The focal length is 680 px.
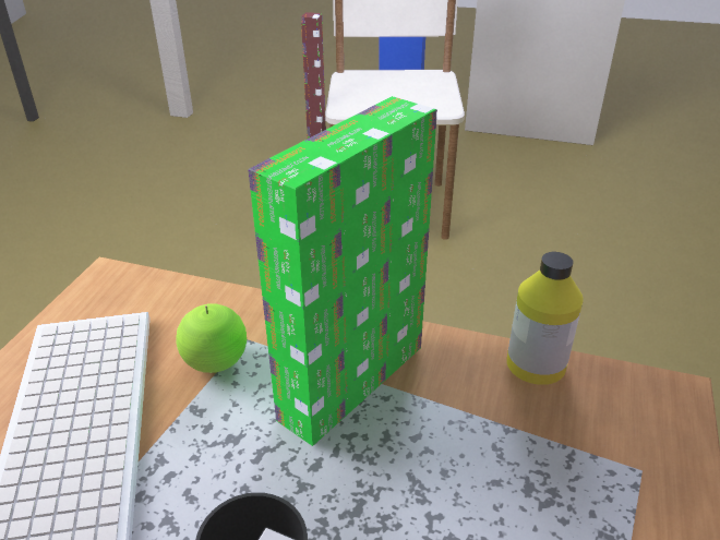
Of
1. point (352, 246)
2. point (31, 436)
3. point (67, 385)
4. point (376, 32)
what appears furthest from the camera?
point (376, 32)

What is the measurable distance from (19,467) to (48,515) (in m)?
0.067

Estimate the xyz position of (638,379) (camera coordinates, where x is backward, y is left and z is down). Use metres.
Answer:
(-0.748, -0.299, 0.117)

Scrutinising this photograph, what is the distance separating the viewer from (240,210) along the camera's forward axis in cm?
258.3

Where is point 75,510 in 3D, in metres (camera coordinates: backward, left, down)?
(-0.592, 0.251, 0.212)

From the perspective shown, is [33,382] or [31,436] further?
[33,382]

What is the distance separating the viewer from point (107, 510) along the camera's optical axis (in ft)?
1.939

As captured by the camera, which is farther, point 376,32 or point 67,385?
point 376,32

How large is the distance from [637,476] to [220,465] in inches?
15.37

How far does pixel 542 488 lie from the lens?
63.3cm

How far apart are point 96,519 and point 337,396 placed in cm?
24.3

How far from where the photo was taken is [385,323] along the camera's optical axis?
0.691 m

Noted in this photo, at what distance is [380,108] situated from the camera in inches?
24.18

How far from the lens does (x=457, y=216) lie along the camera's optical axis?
2.537m

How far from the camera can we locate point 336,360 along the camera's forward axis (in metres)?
0.642

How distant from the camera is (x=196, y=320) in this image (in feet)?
2.354

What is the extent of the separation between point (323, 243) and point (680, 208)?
236.1cm
